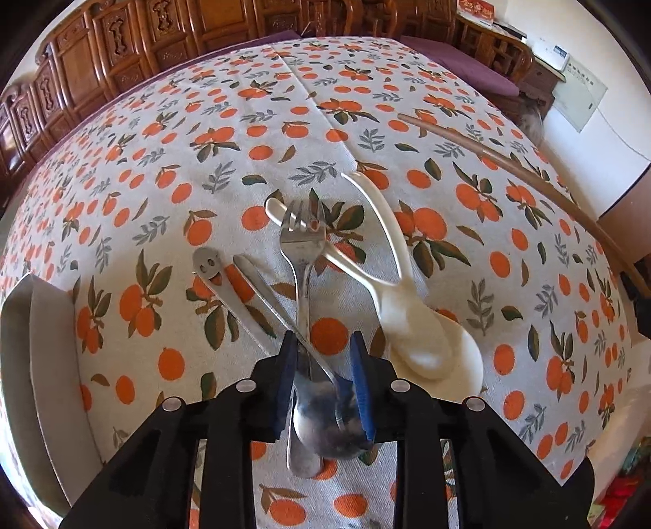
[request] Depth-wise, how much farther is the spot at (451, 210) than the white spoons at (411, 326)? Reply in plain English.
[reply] The depth gap between the white spoons at (411, 326) and the farther spot at (451, 210) is 55 millimetres.
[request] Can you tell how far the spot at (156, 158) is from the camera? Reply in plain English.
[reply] The spot at (156, 158) appears at a camera distance of 199 millimetres.
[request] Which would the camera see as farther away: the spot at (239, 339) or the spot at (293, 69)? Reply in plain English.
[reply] Comparing how far the spot at (239, 339) and the spot at (293, 69) are from the camera, the farther is the spot at (293, 69).
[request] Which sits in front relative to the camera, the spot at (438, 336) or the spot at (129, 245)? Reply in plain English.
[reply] Weighing the spot at (438, 336) against the spot at (129, 245) for camera distance, the nearer is the spot at (438, 336).
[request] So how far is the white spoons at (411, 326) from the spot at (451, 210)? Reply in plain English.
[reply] A straight line from the white spoons at (411, 326) to the spot at (451, 210) would be 108 millimetres long.
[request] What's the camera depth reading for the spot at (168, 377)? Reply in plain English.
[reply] The camera sees the spot at (168, 377) at a depth of 125 millimetres.
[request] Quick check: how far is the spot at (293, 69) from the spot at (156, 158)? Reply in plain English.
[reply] The direct distance between the spot at (293, 69) and the spot at (156, 158) works out to 234 millimetres.
